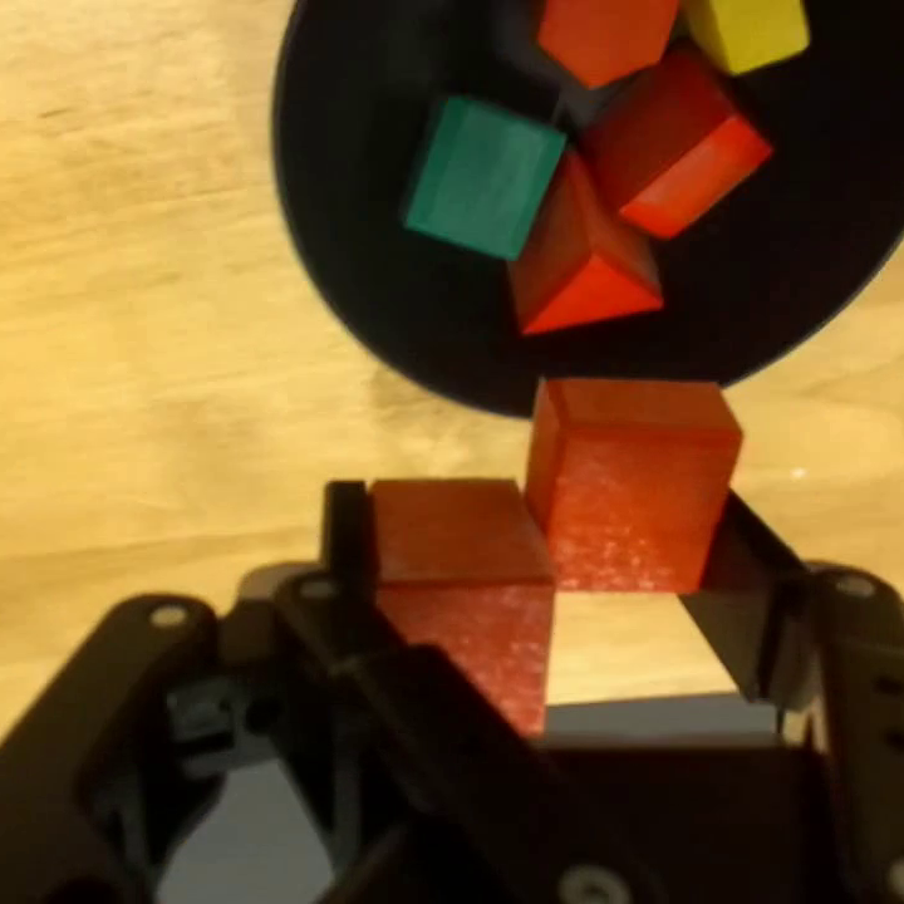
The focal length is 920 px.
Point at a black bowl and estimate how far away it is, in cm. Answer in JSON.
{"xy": [858, 226], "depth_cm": 25.8}
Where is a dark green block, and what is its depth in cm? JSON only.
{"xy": [485, 178], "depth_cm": 27.2}
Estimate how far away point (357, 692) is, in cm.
9.5
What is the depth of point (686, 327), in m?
0.292
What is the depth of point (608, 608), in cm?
44.3
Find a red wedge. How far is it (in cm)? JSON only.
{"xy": [585, 269], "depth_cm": 26.7}
